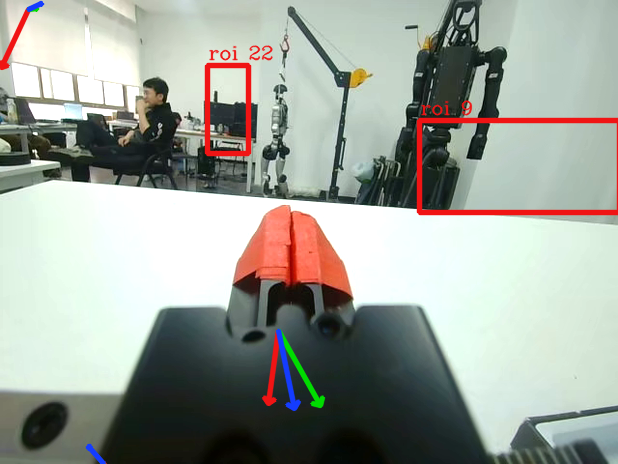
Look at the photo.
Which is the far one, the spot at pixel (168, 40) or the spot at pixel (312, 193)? spot at pixel (168, 40)
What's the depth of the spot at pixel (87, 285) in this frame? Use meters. 0.26
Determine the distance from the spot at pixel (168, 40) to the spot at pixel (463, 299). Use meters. 4.47
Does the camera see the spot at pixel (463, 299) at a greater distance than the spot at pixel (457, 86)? no
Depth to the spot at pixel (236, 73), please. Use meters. 3.55
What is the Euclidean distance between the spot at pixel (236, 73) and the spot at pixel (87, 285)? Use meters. 3.93
